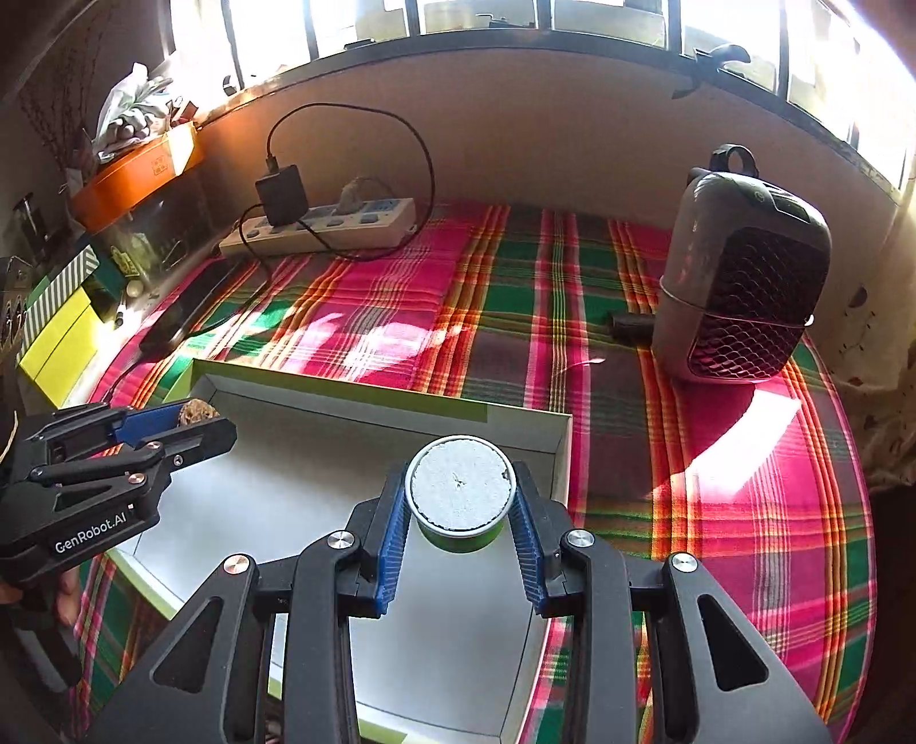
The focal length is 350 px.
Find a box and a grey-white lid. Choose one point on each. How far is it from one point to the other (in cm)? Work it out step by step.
Box: pixel (344, 390), depth ≈ 17.3 cm
Grey-white lid: pixel (460, 493), depth ≈ 10.2 cm
Offset in the image plane ≈ 6.5 cm
Depth offset = 17.3 - 10.2 = 7.1 cm
Total distance = √(offset in the image plane² + depth offset²) = √(6.5² + 7.1²) = 9.6 cm
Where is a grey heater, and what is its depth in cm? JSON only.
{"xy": [745, 287], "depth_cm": 13.0}
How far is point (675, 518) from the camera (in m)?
0.14
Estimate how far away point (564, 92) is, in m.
0.26
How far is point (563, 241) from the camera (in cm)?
31.5
